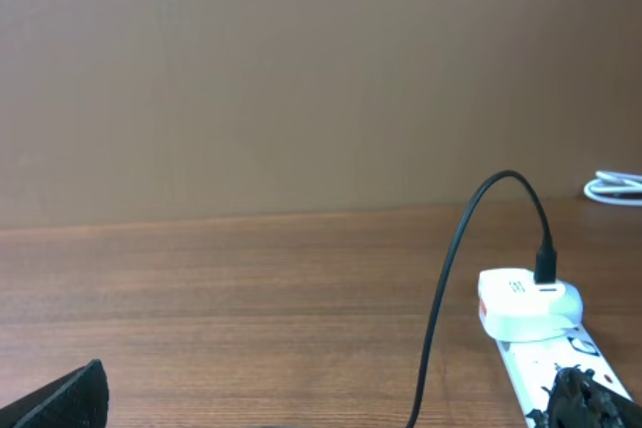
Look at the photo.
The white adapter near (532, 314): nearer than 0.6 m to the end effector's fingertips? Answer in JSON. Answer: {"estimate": true}
